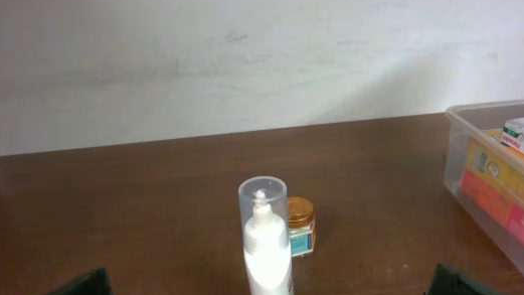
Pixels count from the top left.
The left/right gap between the gripper fingers and the small jar @ <300, 206> measures 2.6 centimeters to the right.
The container @ <506, 212> has a depth from the camera of 30.9 centimeters.
Straight-line range from the fingertips to the bottle @ <263, 190>: 9.9 centimeters.
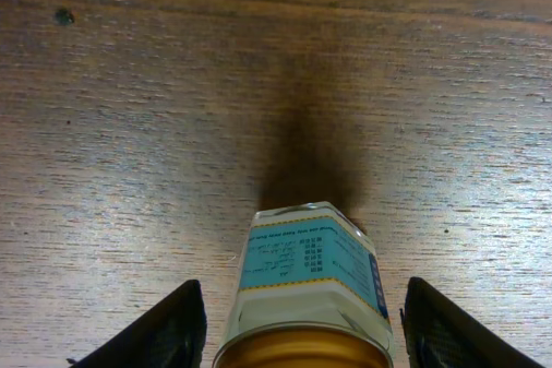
The container @ <310, 306> has a depth from the camera of 7.5 centimeters.
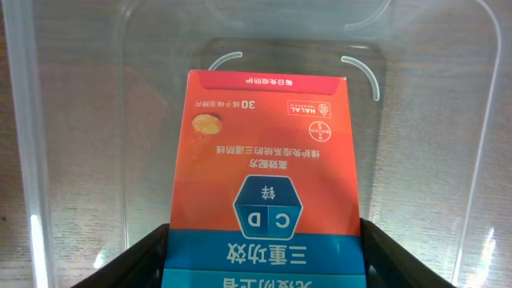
The container @ <104, 54> has a depth from the camera of 16.0 centimeters.
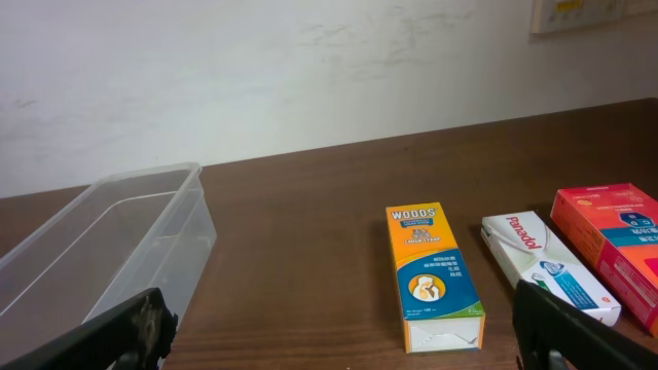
The orange box @ <604, 216> has a depth from the camera of 29.2 centimeters.
